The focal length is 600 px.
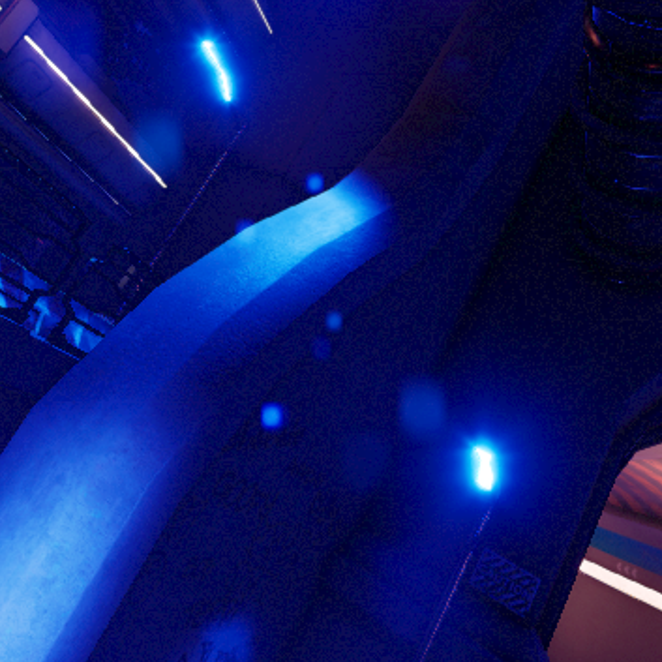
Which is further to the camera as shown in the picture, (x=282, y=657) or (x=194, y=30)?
(x=194, y=30)

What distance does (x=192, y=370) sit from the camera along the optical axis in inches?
201

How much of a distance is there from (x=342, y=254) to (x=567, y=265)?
21.3 ft

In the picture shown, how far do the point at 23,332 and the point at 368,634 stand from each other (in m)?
7.07

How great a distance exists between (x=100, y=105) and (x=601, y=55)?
8.65m

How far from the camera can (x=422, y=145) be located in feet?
27.0

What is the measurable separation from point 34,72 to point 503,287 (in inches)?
363

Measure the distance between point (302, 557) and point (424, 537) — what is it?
2331mm

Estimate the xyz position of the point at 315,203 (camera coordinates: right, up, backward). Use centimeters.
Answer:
(-20, 159, -727)

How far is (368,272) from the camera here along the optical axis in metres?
6.68

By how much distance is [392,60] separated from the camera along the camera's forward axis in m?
13.0

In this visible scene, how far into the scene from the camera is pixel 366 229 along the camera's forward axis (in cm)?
682

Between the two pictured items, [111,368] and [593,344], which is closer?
[111,368]

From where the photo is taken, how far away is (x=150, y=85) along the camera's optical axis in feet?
43.2

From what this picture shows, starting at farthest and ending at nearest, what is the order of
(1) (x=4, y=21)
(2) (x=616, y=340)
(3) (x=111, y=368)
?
(2) (x=616, y=340), (1) (x=4, y=21), (3) (x=111, y=368)

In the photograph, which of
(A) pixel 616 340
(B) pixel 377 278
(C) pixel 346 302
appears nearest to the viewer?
(C) pixel 346 302

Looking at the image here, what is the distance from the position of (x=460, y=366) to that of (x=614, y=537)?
31.1 meters

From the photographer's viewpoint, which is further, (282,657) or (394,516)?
(394,516)

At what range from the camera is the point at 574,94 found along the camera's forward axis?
7.84 meters

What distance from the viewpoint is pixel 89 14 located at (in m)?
11.2

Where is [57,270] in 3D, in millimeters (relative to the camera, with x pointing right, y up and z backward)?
(-5951, 1326, -12608)

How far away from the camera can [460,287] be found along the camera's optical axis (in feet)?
35.2

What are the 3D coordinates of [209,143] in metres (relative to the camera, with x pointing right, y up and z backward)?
(-2.79, 4.30, -13.22)
